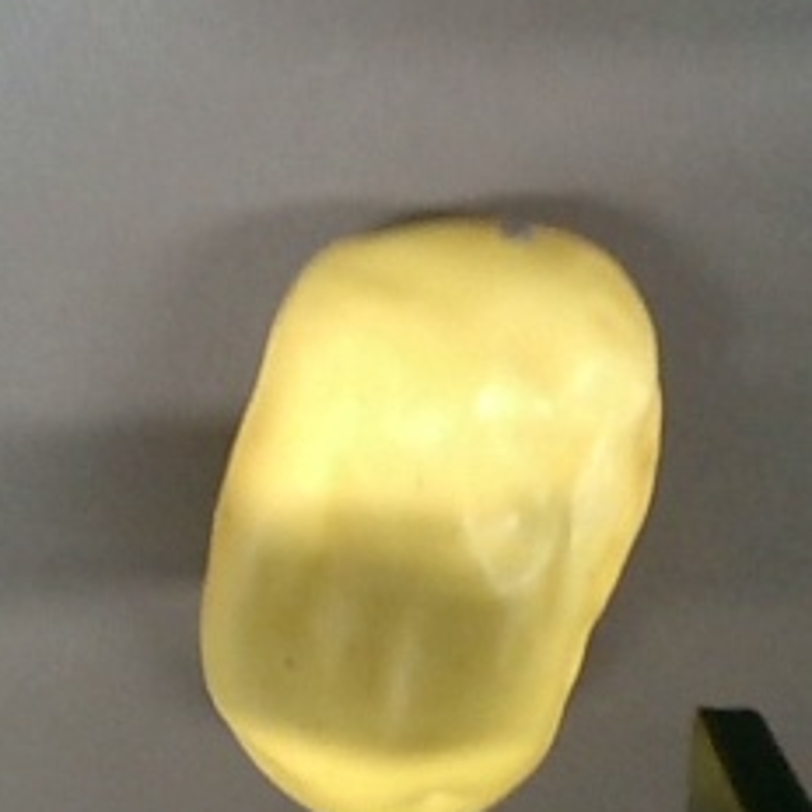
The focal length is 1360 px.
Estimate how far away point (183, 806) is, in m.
0.229
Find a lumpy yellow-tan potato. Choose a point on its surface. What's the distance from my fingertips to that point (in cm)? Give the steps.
Where the fingertips would meet: pixel (293, 797), depth: about 16.4 cm
Lumpy yellow-tan potato: pixel (442, 470), depth: about 17.4 cm
Forward = object depth - fingertip depth = 17.4 - 16.4 = 1.0 cm
Right of the fingertips: about 1.9 cm
Down from the fingertips: about -3.8 cm
Straight-line distance = sqrt(forward^2 + right^2 + down^2) = sqrt(1.0^2 + 1.9^2 + (-3.8)^2) = 4.4 cm
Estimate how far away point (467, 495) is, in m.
0.174
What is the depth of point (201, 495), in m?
0.214
